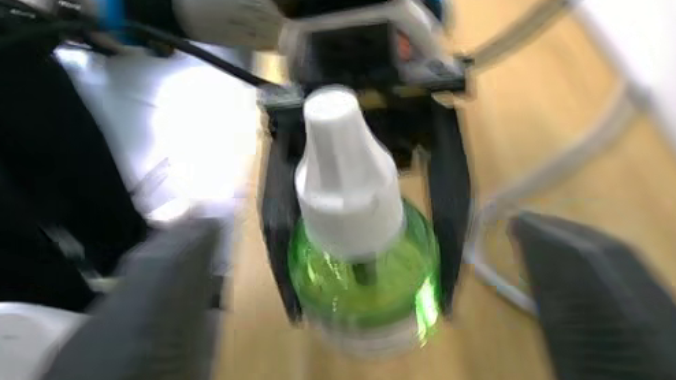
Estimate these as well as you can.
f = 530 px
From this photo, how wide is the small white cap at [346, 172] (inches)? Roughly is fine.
It's about 1 inch across.

